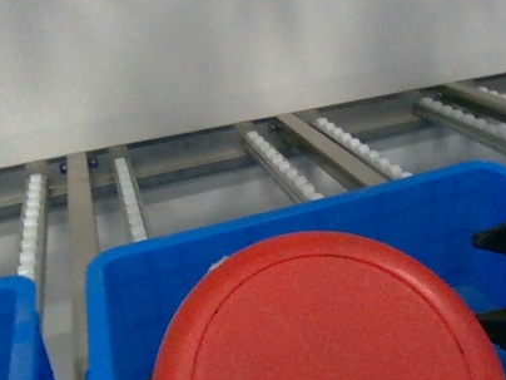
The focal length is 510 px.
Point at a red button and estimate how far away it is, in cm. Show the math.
Location: (321, 348)
Endpoints: (160, 348), (492, 348)
Size in the image = 492 - 160 = 332 px
Actual size ≈ 5.1 cm
Depth = focal length · actual size / size in the image = 510 · 5.1 / 332 = 7.8 cm
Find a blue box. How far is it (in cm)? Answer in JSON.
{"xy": [427, 213], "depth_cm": 53.0}
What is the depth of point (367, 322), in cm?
7.6
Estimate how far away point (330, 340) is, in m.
0.08
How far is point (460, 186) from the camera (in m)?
0.53
